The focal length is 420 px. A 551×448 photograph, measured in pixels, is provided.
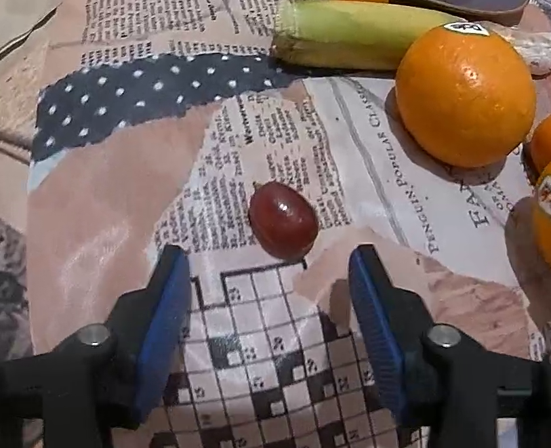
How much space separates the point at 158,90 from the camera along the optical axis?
0.163 meters

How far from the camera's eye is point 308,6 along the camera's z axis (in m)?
0.170

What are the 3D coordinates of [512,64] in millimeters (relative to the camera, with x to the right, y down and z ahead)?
(100, -63, 145)

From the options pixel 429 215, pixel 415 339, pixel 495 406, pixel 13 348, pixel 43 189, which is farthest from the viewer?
pixel 429 215

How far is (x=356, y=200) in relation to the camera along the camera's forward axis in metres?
0.162

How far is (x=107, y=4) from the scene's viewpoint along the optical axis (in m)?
0.184

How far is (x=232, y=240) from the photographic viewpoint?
0.148 m

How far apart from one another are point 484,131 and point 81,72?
0.571 feet

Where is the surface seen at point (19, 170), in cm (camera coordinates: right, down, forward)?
(-10.5, -1.8, 14.7)

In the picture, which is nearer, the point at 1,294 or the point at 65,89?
the point at 1,294

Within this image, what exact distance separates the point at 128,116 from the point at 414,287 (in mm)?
129

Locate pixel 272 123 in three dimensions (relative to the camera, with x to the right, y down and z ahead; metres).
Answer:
(-0.001, -0.041, 0.168)

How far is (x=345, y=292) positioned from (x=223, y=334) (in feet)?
0.146

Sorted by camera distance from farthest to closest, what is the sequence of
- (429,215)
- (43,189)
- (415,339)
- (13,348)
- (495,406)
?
(429,215), (43,189), (13,348), (415,339), (495,406)

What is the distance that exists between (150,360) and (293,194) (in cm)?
8.3

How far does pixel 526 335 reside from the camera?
149mm

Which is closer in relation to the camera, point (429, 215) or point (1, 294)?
point (1, 294)

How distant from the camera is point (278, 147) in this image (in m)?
0.164

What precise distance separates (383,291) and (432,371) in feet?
0.090

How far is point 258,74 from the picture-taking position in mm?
181

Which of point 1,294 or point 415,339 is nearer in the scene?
point 415,339

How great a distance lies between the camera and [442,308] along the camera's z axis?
0.479 feet

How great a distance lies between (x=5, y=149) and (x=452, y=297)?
0.195 m
